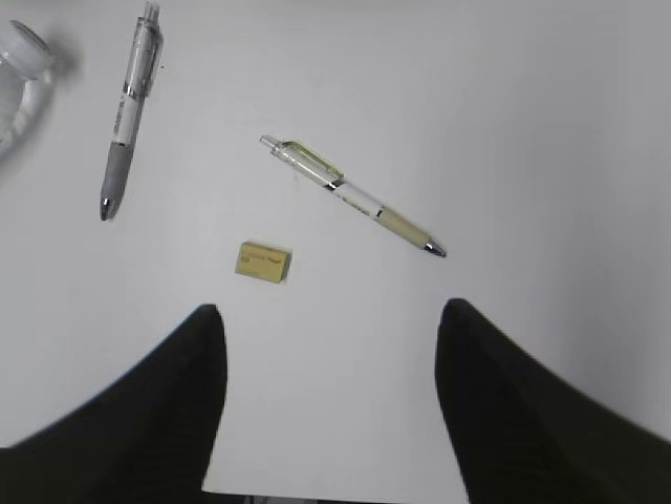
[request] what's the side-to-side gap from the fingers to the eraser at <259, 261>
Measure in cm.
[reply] Best guess: 4.6 cm to the left.
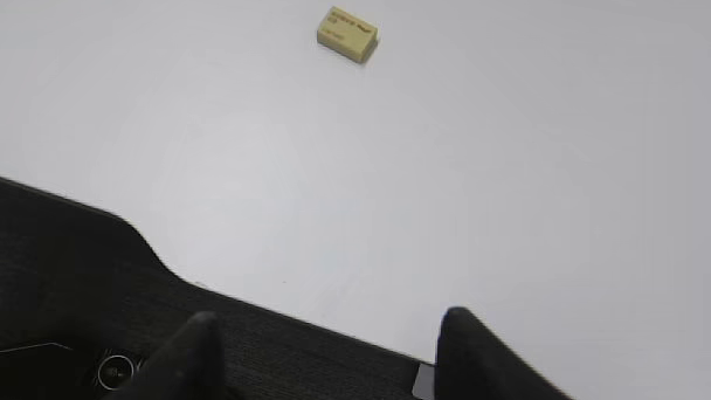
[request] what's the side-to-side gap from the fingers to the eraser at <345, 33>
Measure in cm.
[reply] Best guess: 1.2 cm to the right.
